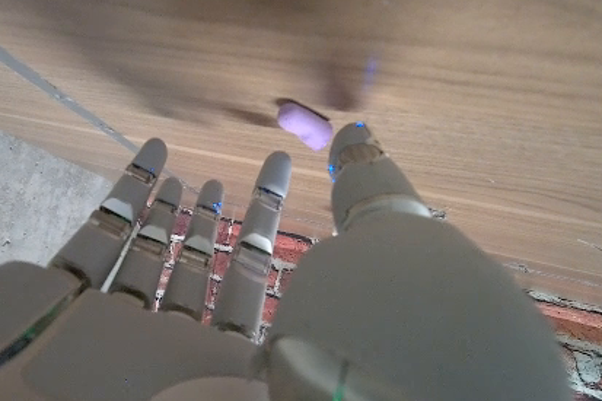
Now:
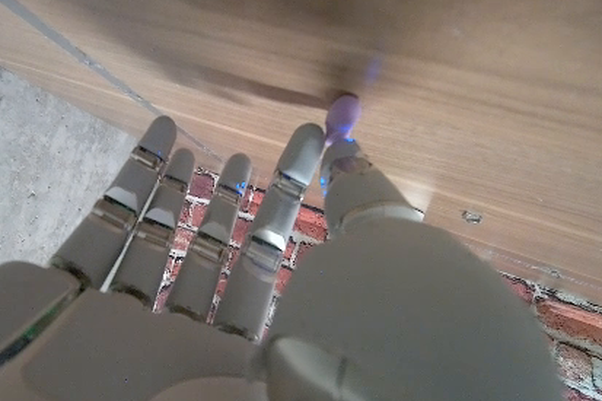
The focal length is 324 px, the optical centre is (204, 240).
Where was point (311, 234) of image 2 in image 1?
[291, 260]
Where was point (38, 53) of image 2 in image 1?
[9, 94]
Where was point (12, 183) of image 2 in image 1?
out of view
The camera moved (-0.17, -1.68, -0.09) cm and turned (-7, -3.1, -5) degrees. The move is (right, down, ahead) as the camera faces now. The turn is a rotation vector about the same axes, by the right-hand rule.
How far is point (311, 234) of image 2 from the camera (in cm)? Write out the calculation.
In image 1: (291, 260)
Lens distortion: small
With the camera's turn undone = (291, 260) rotated by (7, 3.1, 5) degrees = (310, 229)
Disparity in y = 229 - 234 = -5 px, too small to triangulate
Estimated depth ≈ 74.5 cm
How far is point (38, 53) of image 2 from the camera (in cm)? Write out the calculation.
In image 1: (9, 94)
Lens distortion: small, but non-square pixels can throw off triangulation
Estimated depth ≈ 24.1 cm
